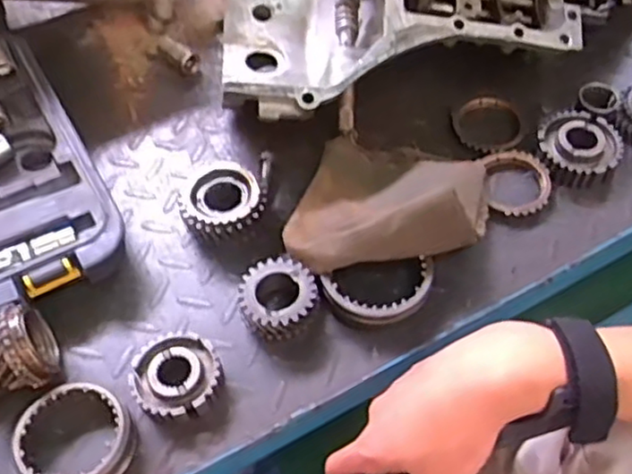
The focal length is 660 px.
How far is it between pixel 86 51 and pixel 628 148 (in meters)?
0.510

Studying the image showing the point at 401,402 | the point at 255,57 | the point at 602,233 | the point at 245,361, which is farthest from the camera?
the point at 255,57

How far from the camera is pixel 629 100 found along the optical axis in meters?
0.561

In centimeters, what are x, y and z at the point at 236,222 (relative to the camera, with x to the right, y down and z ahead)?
(-5.7, -1.1, 49.1)

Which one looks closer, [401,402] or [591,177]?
[401,402]

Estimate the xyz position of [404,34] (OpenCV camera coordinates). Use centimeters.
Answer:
(7.0, -16.0, 52.0)

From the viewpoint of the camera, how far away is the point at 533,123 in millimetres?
570

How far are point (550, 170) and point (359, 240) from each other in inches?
7.41

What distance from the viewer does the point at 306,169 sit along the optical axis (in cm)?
56.3

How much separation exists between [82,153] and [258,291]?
0.597 feet

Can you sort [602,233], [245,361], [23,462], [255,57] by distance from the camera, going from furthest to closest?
[255,57], [602,233], [245,361], [23,462]

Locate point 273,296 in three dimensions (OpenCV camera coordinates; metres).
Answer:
(-0.031, 0.044, 0.489)

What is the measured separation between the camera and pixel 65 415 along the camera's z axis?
1.462 feet

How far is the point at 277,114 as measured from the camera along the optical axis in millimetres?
506

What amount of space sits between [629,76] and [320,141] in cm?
31.0

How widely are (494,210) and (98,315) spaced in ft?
1.019

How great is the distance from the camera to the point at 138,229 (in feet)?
1.751

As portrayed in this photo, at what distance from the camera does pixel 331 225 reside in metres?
0.496

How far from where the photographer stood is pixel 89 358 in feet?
1.542

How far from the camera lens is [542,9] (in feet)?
1.966

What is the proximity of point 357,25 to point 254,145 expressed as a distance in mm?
135

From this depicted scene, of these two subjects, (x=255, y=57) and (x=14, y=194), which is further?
(x=255, y=57)

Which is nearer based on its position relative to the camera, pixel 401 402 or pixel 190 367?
pixel 401 402
